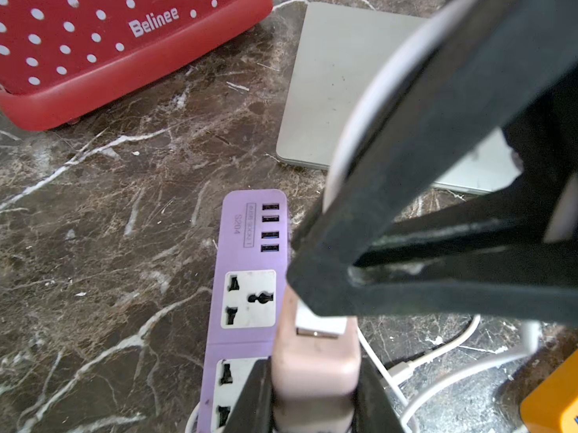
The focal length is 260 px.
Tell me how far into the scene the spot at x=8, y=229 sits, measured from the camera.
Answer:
Approximately 23.7 cm
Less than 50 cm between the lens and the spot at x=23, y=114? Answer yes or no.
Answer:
Yes
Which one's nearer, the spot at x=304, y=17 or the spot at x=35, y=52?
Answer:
The spot at x=35, y=52
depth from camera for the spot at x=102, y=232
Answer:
Approximately 23.4 cm
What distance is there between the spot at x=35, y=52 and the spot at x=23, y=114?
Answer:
Approximately 5.2 cm
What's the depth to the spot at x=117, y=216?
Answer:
Approximately 23.9 cm
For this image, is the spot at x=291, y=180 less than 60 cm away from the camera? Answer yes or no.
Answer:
Yes
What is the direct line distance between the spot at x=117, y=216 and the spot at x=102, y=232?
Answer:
Approximately 1.6 cm
